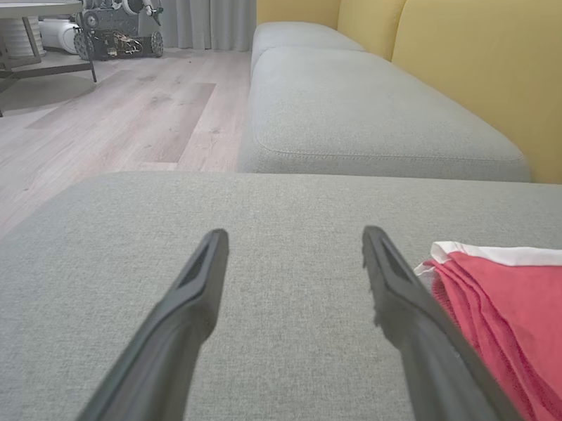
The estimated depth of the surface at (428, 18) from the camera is 1173 millimeters.
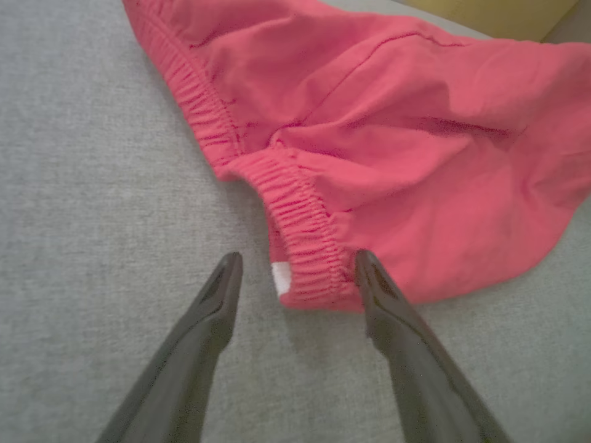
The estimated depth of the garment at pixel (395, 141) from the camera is 130 millimeters.
